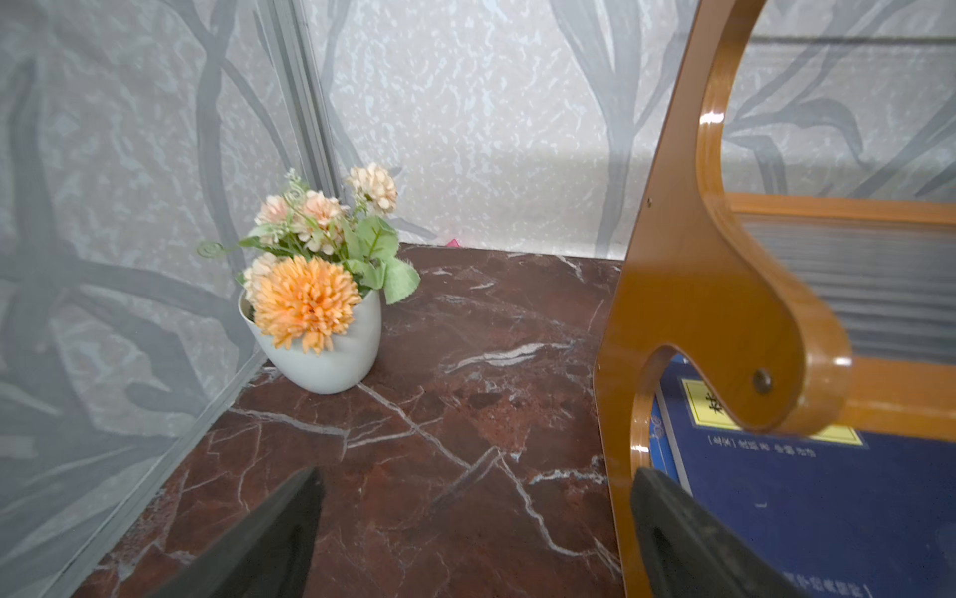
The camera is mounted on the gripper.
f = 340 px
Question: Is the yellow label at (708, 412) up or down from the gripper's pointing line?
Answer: Down.

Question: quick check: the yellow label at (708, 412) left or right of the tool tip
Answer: Right.

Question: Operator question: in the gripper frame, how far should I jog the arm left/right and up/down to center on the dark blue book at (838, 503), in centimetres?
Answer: Right: 18.6 cm and down: 7.8 cm.

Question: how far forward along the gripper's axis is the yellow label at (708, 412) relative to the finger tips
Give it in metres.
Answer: 0.093 m.

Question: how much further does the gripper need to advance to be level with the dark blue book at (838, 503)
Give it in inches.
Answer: 1.8 in.

